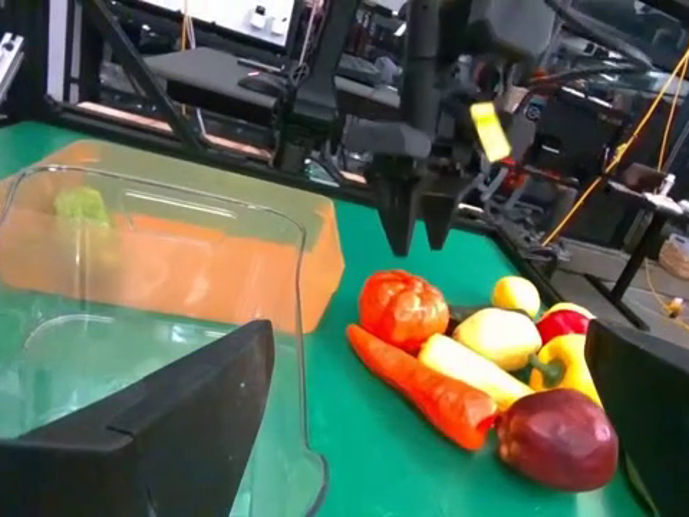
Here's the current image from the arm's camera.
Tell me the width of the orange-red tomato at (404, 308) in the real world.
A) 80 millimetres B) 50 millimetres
A)
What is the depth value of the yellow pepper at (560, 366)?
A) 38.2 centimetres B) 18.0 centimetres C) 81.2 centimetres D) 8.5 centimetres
A)
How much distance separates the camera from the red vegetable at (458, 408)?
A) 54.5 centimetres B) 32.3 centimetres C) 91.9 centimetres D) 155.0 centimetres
B)
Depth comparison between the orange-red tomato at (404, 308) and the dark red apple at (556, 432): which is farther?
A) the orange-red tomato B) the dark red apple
A)
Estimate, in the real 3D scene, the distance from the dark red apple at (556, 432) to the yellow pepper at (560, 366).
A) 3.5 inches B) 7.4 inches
A)
